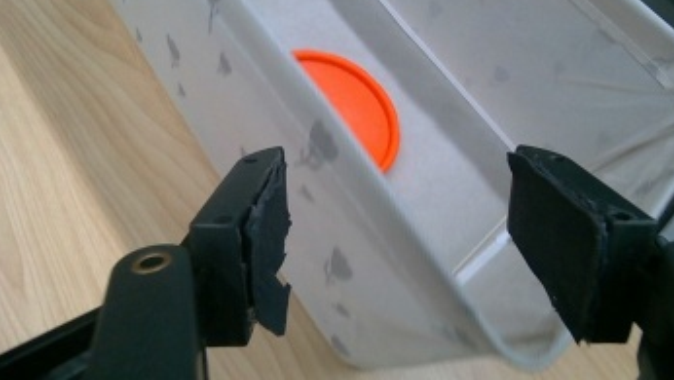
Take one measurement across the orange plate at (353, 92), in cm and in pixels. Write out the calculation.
Actual size: about 11.6 cm
Edges: (324, 53), (397, 149)
Apparent size = sqrt((397 - 324)^2 + (149 - 53)^2) = 121 px
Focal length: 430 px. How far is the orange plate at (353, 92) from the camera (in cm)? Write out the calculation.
Distance = focal length * actual size / apparent size = 430 * 11.6 / 121 = 41.2 cm
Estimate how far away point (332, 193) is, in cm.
20.2
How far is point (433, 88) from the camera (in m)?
0.466
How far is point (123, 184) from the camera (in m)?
0.326
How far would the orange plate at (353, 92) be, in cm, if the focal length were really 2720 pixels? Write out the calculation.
Distance = focal length * actual size / apparent size = 2720 * 11.6 / 121 = 260.8 cm
